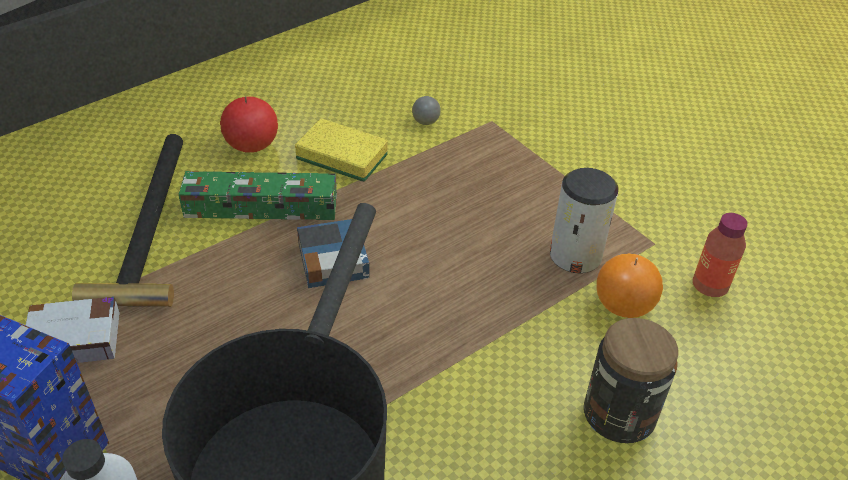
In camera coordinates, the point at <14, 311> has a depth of 100 cm.
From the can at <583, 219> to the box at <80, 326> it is 58 cm.
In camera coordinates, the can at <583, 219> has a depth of 101 cm.
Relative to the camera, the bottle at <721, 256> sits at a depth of 100 cm.
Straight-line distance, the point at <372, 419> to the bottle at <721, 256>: 45 cm.
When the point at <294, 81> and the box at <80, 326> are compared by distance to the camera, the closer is the box at <80, 326>.
